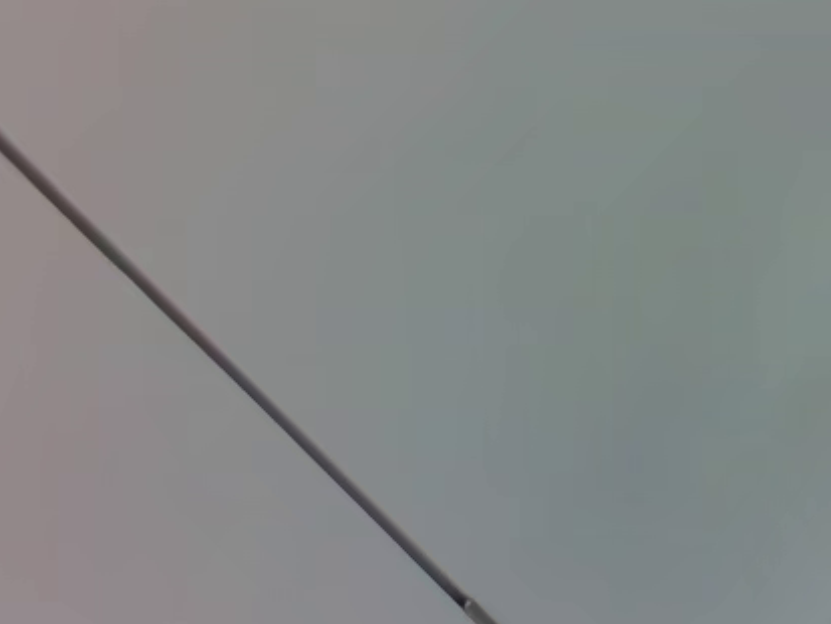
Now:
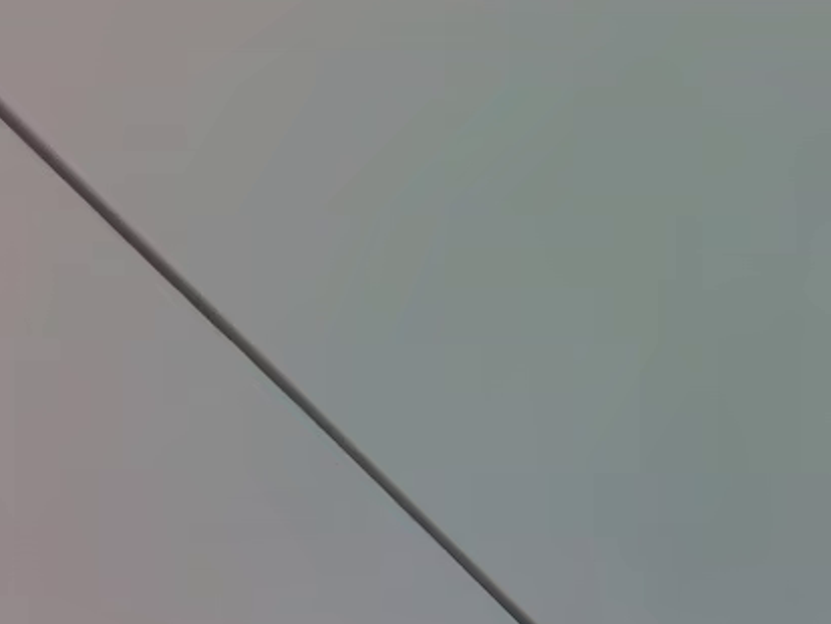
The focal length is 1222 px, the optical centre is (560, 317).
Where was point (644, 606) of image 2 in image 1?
[556, 553]
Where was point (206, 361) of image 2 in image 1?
[78, 278]
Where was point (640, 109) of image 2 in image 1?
[568, 32]
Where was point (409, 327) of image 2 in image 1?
[309, 251]
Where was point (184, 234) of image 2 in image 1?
[55, 138]
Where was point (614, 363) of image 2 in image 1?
[532, 298]
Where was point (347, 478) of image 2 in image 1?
[235, 409]
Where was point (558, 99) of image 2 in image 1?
[479, 15]
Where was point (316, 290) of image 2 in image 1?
[206, 207]
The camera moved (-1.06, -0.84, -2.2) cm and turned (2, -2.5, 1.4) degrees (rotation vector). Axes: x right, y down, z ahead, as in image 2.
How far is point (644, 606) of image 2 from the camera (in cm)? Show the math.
Match in image 1: (556, 553)
Lens distortion: small
Without the rotation = (556, 553) rotated by (-2, 2.5, -1.4) degrees = (616, 597)
Shift in x = 616 - 644 = -28 px
Pixels from centre = 616 - 560 = 56 px
Depth = (focal length · move right - pixels from centre · move ahead) / shift = (1222 · (-1.06) - 56 · (-2.2)) / (-28) = (-1295.32 - (-123.2)) / (-28) = -1172.12 / (-28) = 41.9 cm
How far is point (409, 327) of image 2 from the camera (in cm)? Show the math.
Match in image 1: (309, 251)
Lens distortion: small
Without the rotation = (309, 251) rotated by (-2, 2.5, -1.4) degrees = (363, 300)
Shift in x = 363 - 409 = -46 px
Pixels from centre = 363 - 560 = -197 px
Depth = (focal length · move right - pixels from centre · move ahead) / shift = (1222 · (-1.06) - (-197) · (-2.2)) / (-46) = (-1295.32 - 433.4) / (-46) = -1728.72 / (-46) = 37.6 cm
